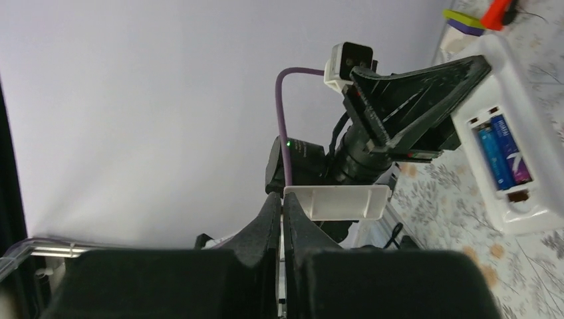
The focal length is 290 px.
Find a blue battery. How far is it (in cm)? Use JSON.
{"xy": [498, 164], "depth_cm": 18.0}
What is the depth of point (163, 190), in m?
0.762
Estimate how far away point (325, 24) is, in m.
0.622
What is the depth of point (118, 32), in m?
0.604
